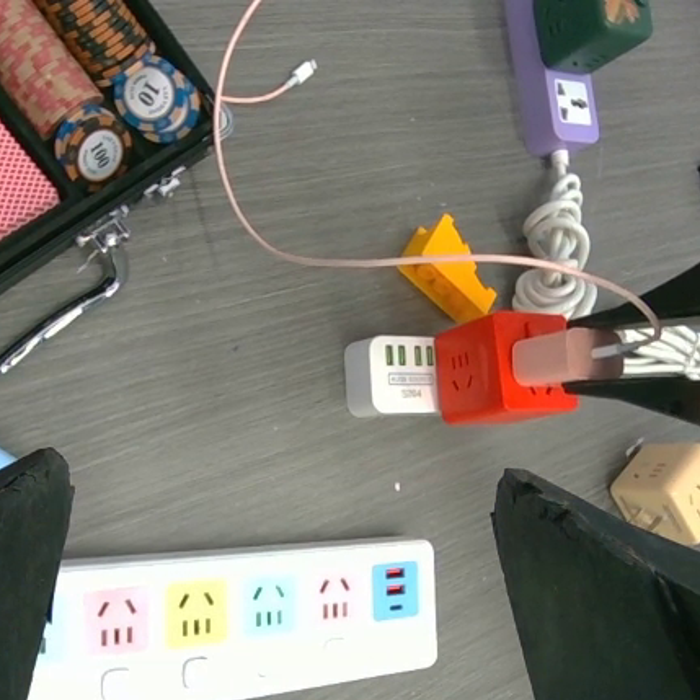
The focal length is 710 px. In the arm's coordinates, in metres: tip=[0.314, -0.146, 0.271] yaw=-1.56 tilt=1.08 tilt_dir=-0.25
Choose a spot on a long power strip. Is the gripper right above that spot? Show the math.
Long power strip: at (227, 629)
Where the gripper would land: (81, 492)
Offset right in the image ≈ 0.075 m
Offset up in the image ≈ -0.073 m
Image right, in the arm's axes = (cos(yaw), sin(yaw)) = (cos(-1.56), sin(-1.56)) = (0.011, -1.000)
Image up, in the arm's axes = (-sin(yaw), cos(yaw)) = (1.000, 0.011)
Move = offset right × image right + offset up × image up = 0.075 × (0.011, -1.000) + (-0.073) × (1.000, 0.011) = (-0.072, -0.076) m
New position = tip + move = (0.314, -0.146) + (-0.072, -0.076) = (0.242, -0.222) m
Length of the move = √((-0.072)² + (-0.076)²) = 0.105 m
Lined up (within 0.02 m)? 0.105 ≥ 0.02, so no
